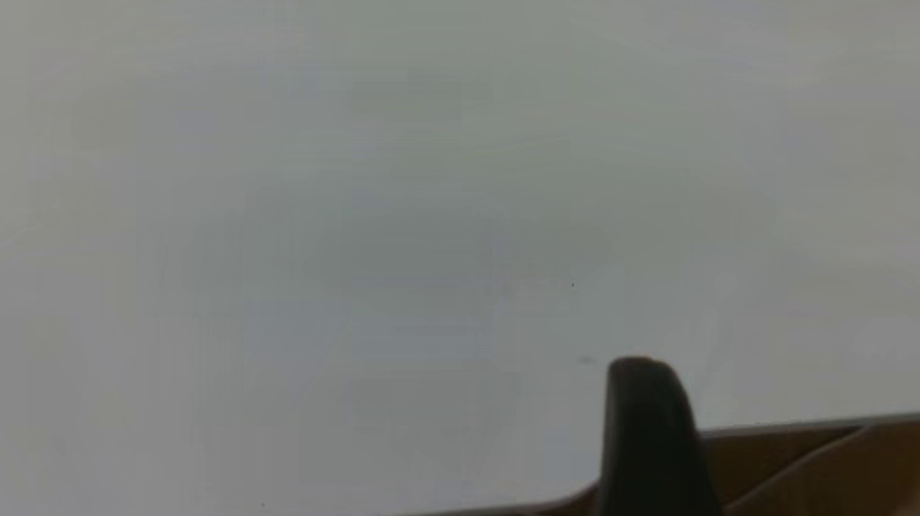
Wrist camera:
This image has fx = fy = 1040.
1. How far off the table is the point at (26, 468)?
0.0 cm
